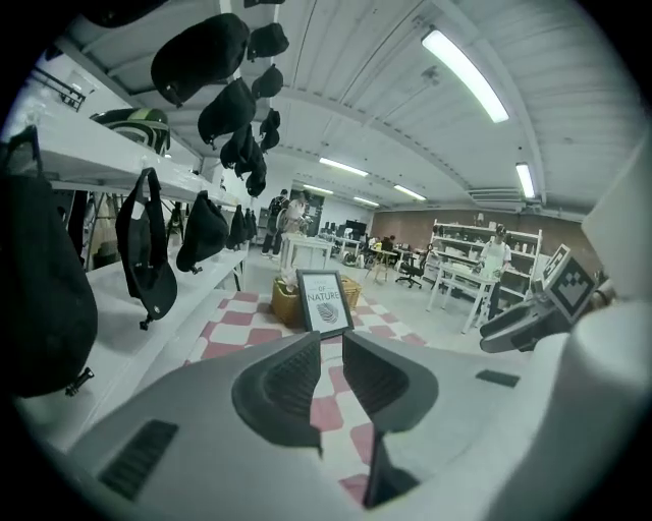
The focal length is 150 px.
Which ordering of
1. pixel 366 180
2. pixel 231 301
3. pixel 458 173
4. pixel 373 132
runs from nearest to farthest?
1. pixel 231 301
2. pixel 373 132
3. pixel 458 173
4. pixel 366 180

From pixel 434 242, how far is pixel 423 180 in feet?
6.100

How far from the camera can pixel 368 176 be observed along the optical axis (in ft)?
13.457

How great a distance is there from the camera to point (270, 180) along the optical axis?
410.3cm

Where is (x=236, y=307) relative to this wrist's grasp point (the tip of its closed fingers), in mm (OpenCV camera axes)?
(-291, 103, 313)

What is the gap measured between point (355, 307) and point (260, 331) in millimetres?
351

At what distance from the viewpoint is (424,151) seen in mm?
2298

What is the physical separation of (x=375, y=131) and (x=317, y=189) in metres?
2.785

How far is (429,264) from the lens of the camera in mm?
4148

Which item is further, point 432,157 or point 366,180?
point 366,180

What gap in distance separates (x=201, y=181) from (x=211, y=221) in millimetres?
139

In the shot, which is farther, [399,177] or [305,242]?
[399,177]

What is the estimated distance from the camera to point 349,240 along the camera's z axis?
4.672m

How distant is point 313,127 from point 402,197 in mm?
3632

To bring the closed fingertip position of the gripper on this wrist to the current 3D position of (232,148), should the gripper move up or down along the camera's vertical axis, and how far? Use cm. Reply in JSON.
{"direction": "up", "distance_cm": 48.7}

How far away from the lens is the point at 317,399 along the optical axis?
0.688 ft

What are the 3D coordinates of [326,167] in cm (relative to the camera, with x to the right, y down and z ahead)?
(-5.1, -252.2, 394.7)

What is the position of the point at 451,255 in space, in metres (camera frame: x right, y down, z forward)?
(3.419, -0.038, 3.602)

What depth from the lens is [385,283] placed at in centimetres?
334.1

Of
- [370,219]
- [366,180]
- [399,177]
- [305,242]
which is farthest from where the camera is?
[370,219]

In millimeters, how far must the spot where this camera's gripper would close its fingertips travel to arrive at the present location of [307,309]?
302

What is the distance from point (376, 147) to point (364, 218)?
2511 millimetres

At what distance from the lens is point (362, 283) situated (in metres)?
3.047

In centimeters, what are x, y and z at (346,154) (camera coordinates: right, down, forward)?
(44.5, -248.3, 327.9)

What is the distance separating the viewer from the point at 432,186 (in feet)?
12.209

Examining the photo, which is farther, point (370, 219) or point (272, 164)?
point (370, 219)

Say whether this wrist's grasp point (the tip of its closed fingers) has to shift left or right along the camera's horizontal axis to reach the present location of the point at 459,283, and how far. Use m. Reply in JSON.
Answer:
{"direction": "right", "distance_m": 1.961}
